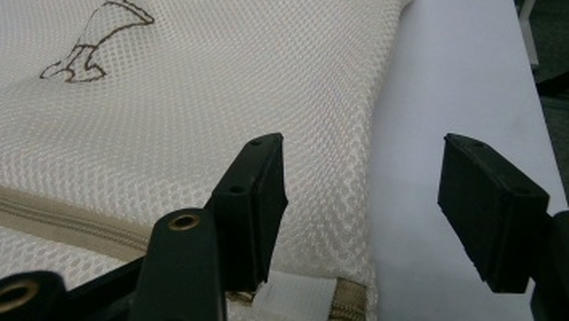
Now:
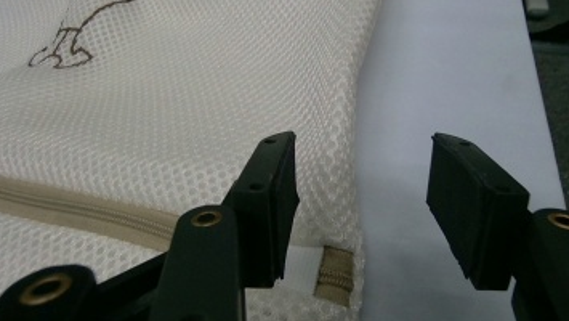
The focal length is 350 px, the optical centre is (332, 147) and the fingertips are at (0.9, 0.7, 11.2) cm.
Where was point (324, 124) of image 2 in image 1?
[340, 154]
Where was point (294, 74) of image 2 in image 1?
[308, 104]
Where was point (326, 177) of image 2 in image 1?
[342, 206]
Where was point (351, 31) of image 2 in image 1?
[369, 66]
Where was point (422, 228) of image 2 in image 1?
[435, 265]
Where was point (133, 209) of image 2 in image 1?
[137, 228]
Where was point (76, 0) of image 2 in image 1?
[95, 19]
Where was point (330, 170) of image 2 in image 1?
[347, 200]
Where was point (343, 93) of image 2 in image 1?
[361, 125]
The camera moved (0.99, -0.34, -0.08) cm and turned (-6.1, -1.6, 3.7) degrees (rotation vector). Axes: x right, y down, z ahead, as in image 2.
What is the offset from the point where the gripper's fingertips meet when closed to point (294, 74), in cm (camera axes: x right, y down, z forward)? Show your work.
Same point in image 1: (308, 104)
Lens distortion: small
With the camera's turn undone = (308, 104) rotated by (6.1, 1.6, -3.7) degrees = (313, 67)
Disparity in x = 313 − 294 = 19 px
Pixels from centre = 313 − 332 = -19 px
Depth = (focal length × move right − pixels from centre × move ahead) ÷ disparity = (350 × 0.99 − (-19) × (-0.08)) ÷ 19 = (346.5 − 1.52) ÷ 19 = 344.98 ÷ 19 = 18.2 cm
Right of the camera = (x − centre x) × depth ÷ focal length = (294 − 332) × 18.2 ÷ 350 = -2.0 cm
Down from the camera = (y − centre y) × depth ÷ focal length = (74 − 147) × 18.2 ÷ 350 = -3.8 cm
From the fingertips = (right, down, depth) − fingertips = (-2.0, -3.8, 18.2) − (0.9, 0.7, 11.2) = (-2.9, -4.5, 7.0) cm
Would closing now pinch that exact spot? no
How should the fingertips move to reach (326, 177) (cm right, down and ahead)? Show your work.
Same point in image 1: (342, 206)
Lens distortion: small
With the camera's turn undone = (342, 206) rotated by (6.1, 1.6, -3.7) degrees = (354, 167)
Disparity in x = 354 − 326 = 28 px
Pixels from centre = 354 − 332 = 22 px
Depth = (focal length × move right − pixels from centre × move ahead) ÷ disparity = (350 × 0.99 − 22 × (-0.08)) ÷ 28 = (346.5 − (-1.76)) ÷ 28 = 348.26 ÷ 28 = 12.4 cm
Right of the camera = (x − centre x) × depth ÷ focal length = (326 − 332) × 12.4 ÷ 350 = -0.2 cm
Down from the camera = (y − centre y) × depth ÷ focal length = (177 − 147) × 12.4 ÷ 350 = 1.1 cm
From the fingertips = (right, down, depth) − fingertips = (-0.2, 1.1, 12.4) − (0.9, 0.7, 11.2) = (-1.1, 0.4, 1.2) cm
Would closing now pinch that exact spot? maybe
